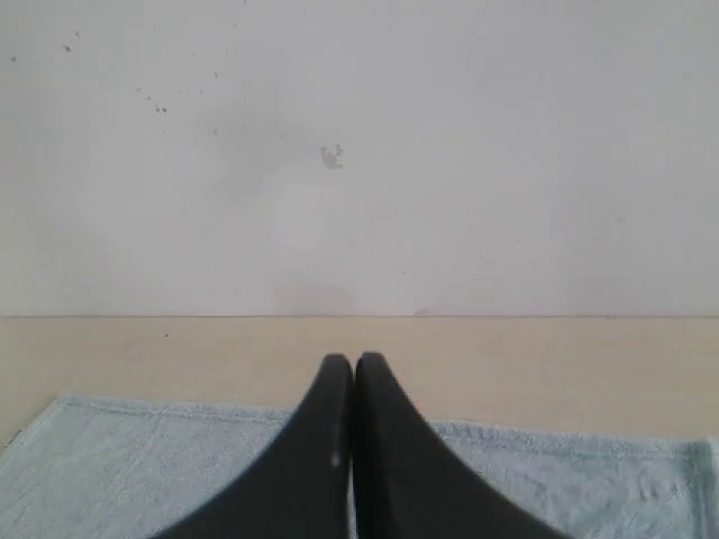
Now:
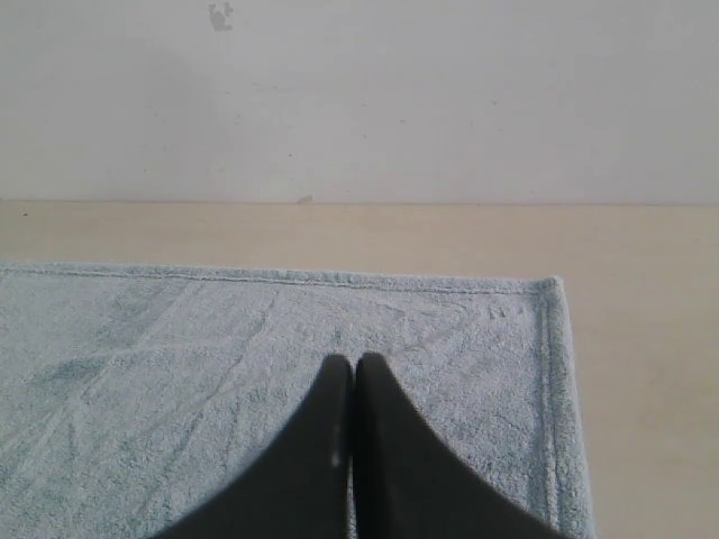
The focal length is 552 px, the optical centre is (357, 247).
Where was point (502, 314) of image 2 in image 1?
[654, 493]
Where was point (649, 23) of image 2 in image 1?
out of view
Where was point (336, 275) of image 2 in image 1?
[467, 429]
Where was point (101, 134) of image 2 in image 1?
[228, 262]
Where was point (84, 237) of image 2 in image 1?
[222, 368]
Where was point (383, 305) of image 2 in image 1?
[521, 474]
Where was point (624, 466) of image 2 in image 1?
out of view
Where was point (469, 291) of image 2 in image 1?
[613, 455]
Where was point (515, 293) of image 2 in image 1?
[665, 459]
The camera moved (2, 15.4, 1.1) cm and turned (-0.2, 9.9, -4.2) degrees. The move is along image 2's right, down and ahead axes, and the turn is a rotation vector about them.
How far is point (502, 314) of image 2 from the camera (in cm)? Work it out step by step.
Match in image 1: (654, 493)
Lens distortion: small
Corrected for the turn = (654, 493) rotated by (0.2, -9.9, 4.2) degrees = (523, 490)
Parallax in y = 490 - 314 = 176 px
Pixels from centre = 490 - 247 = 243 px
Depth = (focal length × move down - pixels from centre × move ahead) / parallax = (552 × 15.4 - 243 × 1.1) / 176 = (8500.8 - 267.3) / 176 = 8233.5 / 176 = 46.8 cm
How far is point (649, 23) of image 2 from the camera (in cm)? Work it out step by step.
Match in image 1: out of view, so can't triangulate
Estimated depth ≈ 55.0 cm
